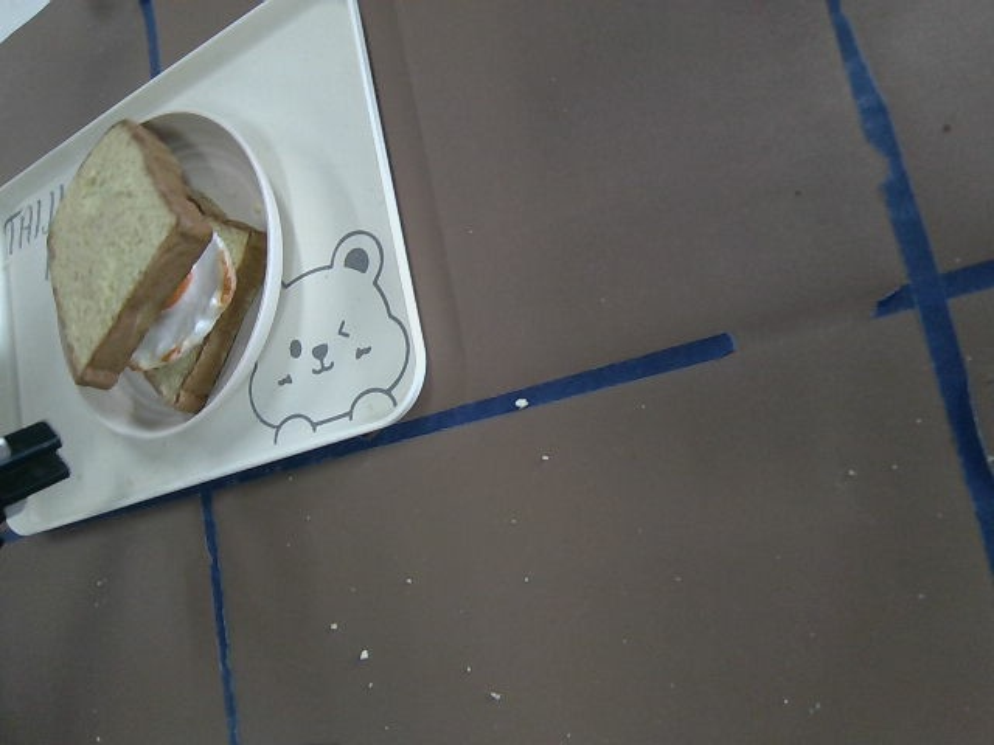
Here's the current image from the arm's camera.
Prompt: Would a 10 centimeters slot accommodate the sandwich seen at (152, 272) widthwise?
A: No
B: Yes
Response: A: No

